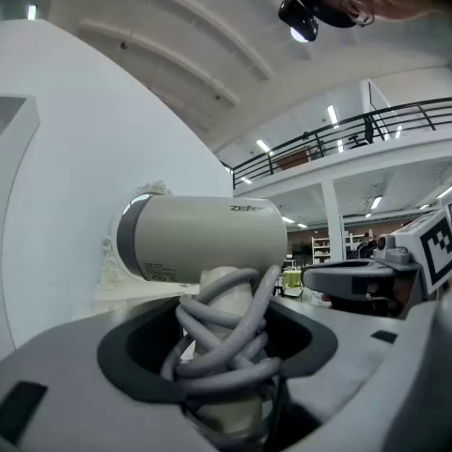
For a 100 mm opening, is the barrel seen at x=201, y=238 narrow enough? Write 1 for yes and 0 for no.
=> 1
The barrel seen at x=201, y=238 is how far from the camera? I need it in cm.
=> About 9.7 cm.
